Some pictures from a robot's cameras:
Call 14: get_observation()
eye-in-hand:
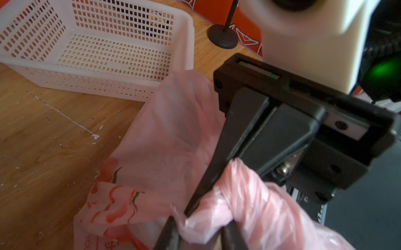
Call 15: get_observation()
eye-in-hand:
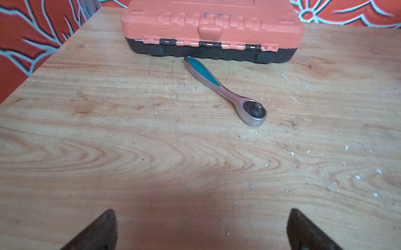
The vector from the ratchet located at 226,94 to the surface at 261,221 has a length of 138 millimeters.
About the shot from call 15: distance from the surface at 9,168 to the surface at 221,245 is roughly 217 millimeters
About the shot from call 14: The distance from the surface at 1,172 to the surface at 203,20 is 665 millimeters.
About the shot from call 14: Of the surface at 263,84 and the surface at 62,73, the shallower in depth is the surface at 263,84.
